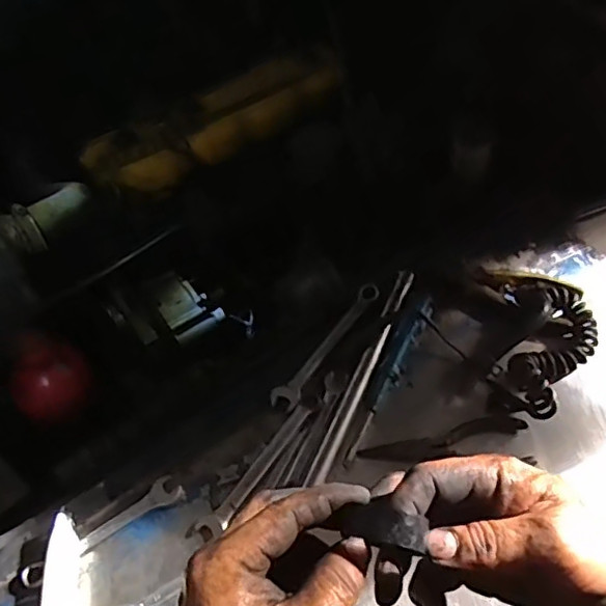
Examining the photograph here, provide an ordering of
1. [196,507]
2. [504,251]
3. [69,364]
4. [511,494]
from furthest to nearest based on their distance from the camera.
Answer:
1. [504,251]
2. [69,364]
3. [196,507]
4. [511,494]

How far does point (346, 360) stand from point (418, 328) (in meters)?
0.080

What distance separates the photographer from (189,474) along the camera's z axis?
0.543 metres

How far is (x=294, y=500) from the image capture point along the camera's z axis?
0.293 meters

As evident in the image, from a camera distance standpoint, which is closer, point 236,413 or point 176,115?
point 236,413

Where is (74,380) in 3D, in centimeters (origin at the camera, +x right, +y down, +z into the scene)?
(-26.9, 9.1, 69.6)

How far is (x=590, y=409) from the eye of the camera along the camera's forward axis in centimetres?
55.9

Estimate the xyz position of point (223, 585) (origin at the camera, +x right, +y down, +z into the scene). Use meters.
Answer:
(-0.035, 0.124, 0.259)

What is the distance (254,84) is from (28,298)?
0.511 m

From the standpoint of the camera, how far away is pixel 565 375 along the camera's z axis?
1.846ft

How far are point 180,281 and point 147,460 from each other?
404 millimetres

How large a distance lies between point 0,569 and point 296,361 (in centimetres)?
31.9

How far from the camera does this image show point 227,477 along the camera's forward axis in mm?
542

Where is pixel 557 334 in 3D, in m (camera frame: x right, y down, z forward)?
(0.261, 0.032, 0.607)

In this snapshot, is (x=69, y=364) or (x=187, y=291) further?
(x=187, y=291)

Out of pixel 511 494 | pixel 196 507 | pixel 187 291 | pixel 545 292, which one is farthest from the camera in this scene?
pixel 187 291

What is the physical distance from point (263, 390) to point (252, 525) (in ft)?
1.007

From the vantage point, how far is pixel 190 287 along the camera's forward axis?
909 mm

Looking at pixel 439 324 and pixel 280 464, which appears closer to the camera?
pixel 280 464

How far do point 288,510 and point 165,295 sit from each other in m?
0.646

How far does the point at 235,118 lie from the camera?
3.160ft

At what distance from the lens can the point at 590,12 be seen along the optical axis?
66.7 cm

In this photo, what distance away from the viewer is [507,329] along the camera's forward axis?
1.992 feet
